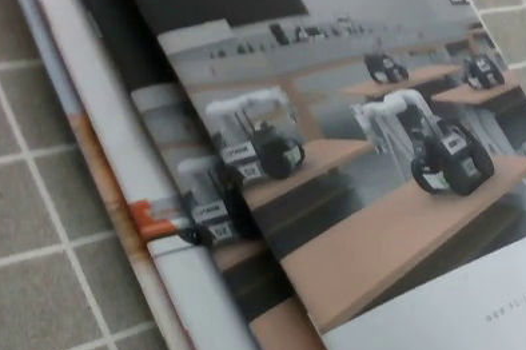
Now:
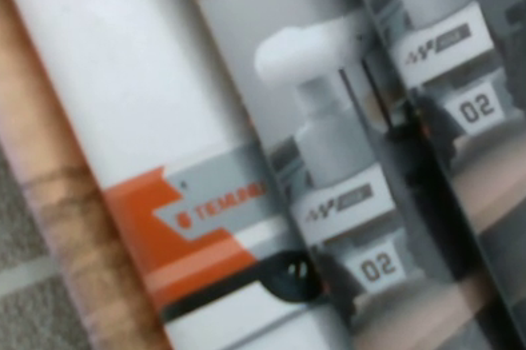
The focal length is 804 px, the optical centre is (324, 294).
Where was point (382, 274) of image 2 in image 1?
[223, 233]
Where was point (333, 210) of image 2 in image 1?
[204, 212]
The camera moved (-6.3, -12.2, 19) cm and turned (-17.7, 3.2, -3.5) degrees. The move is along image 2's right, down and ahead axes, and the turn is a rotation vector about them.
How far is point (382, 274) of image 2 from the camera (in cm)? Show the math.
In image 1: (223, 233)
Lens distortion: small
Without the rotation = (223, 233) rotated by (17.7, -3.2, 3.5) degrees = (179, -42)
Parallax in y = -42 − 274 = -316 px
Pixels from centre = -42 − 294 = -336 px
Depth = (focal length × move down − pixels from centre × move ahead) / parallax = (804 × (-12.2) − (-336) × 19) / (-316) = (-9808.8 − (-6384)) / (-316) = -3424.8 / (-316) = 10.8 cm
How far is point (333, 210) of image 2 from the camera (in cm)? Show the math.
In image 1: (204, 212)
Lens distortion: small
Without the rotation = (204, 212) rotated by (17.7, -3.2, 3.5) degrees = (159, -68)
Parallax in y = -68 − 210 = -278 px
Pixels from centre = -68 − 294 = -362 px
Depth = (focal length × move down − pixels from centre × move ahead) / parallax = (804 × (-12.2) − (-362) × 19) / (-278) = (-9808.8 − (-6878)) / (-278) = -2930.8 / (-278) = 10.5 cm
